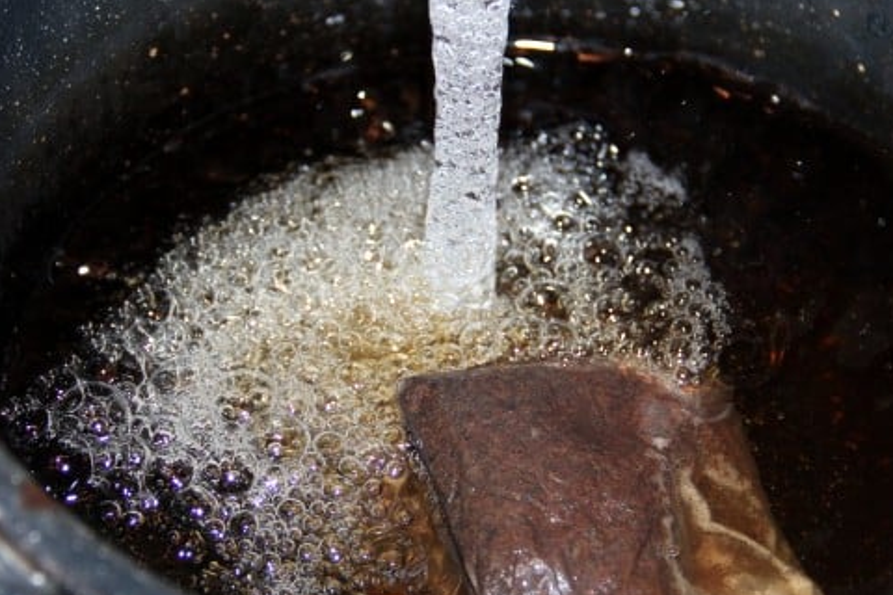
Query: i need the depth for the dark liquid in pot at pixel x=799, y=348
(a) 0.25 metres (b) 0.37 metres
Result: b
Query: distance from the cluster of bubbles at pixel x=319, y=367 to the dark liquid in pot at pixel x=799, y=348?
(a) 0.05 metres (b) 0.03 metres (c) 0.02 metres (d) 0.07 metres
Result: d
